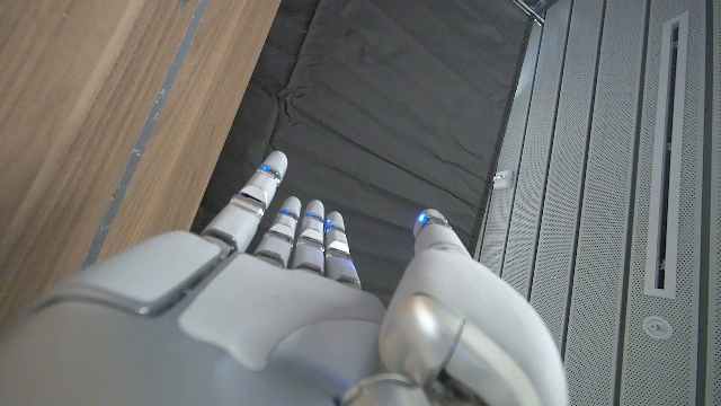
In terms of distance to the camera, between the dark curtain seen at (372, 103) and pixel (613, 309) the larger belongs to pixel (613, 309).
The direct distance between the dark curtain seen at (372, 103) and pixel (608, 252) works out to one hundred twenty-seven centimetres.
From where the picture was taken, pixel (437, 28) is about eighty-seven centimetres away.
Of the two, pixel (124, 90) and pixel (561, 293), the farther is pixel (561, 293).
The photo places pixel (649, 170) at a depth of one hundred twelve centimetres.
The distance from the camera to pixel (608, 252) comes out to one hundred fifteen centimetres.
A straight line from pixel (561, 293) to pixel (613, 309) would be twenty-one centimetres long.
